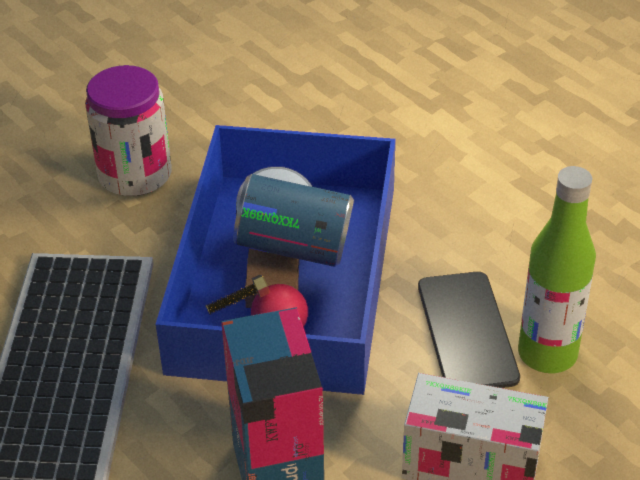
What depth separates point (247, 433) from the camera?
1.114 meters

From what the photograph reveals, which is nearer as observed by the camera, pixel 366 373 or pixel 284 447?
pixel 284 447

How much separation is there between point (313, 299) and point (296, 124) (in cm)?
29.1

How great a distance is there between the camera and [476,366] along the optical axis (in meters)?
1.326

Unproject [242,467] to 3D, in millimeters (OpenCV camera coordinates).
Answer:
(-69, 203, 1206)

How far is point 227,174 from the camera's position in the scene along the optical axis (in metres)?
1.537

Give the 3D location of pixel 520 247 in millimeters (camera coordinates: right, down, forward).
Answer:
(216, 8, 1456)

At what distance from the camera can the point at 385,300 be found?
140.2 centimetres

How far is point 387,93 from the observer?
1.651m

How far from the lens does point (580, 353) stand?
1347 mm

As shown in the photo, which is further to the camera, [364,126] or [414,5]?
[414,5]

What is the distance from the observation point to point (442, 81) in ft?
5.469

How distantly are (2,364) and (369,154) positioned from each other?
45.5 cm

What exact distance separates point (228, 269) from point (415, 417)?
1.079 ft

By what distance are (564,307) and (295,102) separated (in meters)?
0.513

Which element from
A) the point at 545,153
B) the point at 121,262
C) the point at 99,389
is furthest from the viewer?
the point at 545,153

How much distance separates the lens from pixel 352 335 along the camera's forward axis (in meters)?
1.364

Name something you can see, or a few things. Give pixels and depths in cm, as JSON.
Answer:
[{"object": "phone", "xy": [468, 329], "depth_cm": 136.1}, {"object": "box", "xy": [471, 431], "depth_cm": 117.8}]
